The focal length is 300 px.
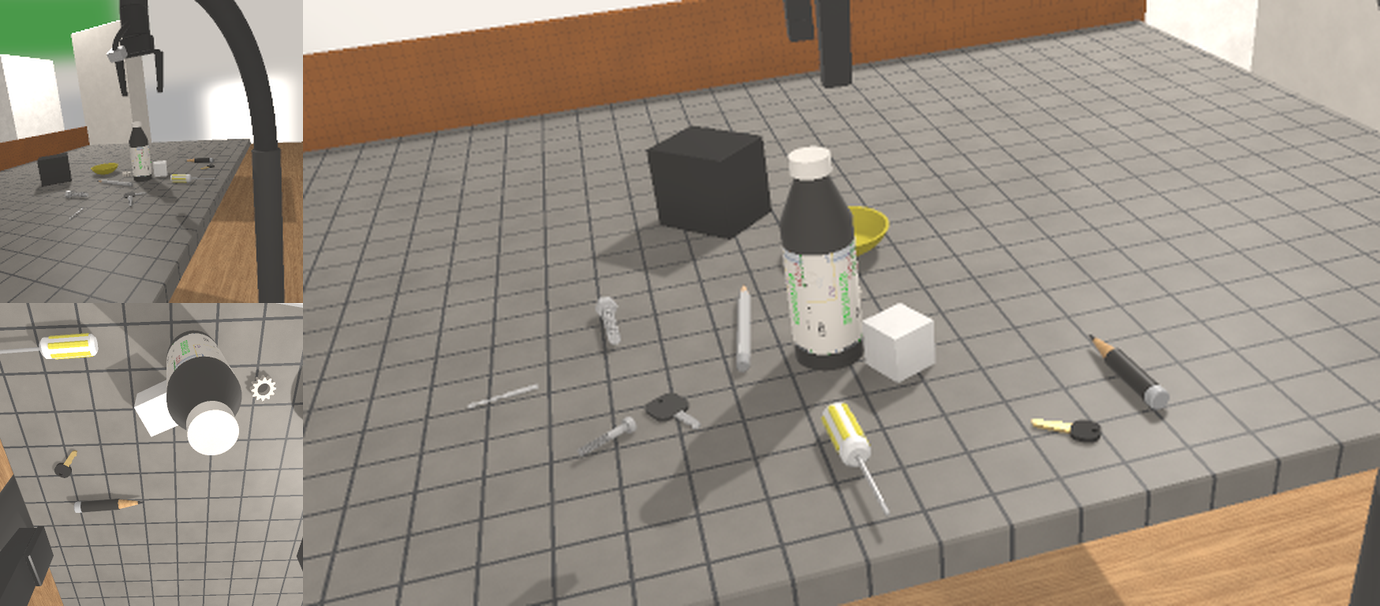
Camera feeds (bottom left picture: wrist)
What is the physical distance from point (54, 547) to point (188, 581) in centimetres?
23.0

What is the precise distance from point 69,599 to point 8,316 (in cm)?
46.8

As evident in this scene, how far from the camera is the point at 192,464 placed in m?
0.39

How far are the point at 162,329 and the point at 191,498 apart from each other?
222mm

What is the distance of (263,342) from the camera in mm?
301

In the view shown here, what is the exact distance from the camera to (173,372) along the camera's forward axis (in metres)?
0.22

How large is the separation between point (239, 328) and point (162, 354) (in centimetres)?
8.1

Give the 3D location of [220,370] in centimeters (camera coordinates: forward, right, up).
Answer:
(19.9, 4.6, 5.6)

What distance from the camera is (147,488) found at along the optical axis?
1.342 ft

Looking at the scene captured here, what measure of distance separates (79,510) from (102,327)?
0.772ft

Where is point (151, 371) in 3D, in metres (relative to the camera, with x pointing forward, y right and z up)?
(0.323, 0.001, 0.089)

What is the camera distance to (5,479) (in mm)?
1338

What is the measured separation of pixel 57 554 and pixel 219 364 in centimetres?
40.8

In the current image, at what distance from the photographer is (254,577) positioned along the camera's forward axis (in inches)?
19.78

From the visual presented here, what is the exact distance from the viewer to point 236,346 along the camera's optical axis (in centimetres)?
30.5

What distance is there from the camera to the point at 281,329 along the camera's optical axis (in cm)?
29.4

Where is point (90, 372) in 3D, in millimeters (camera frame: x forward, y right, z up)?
(326, -65, 88)

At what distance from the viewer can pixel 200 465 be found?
0.39 m
